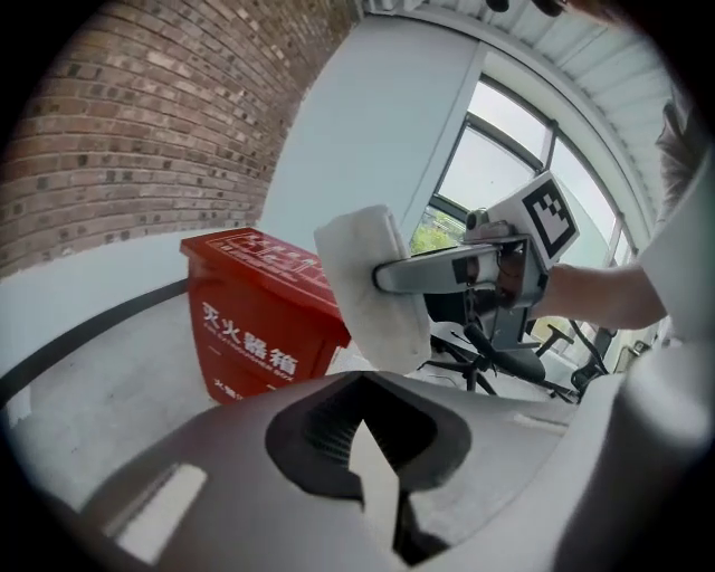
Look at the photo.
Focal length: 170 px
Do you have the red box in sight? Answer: Yes
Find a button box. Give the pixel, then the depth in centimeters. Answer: I can't find the button box in this picture.
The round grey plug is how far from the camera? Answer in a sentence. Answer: This photo doesn't show any round grey plug.
